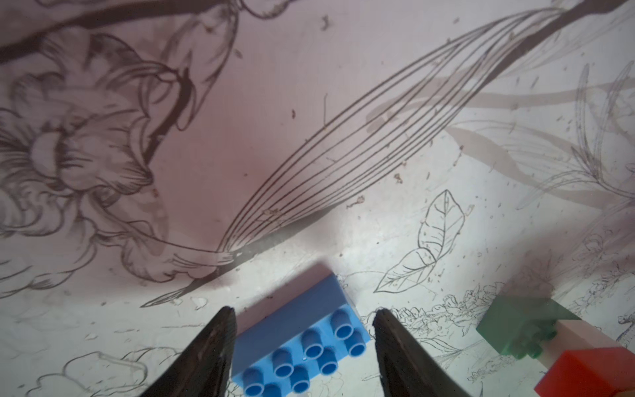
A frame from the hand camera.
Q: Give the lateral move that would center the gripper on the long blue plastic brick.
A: left: 0.5 centimetres
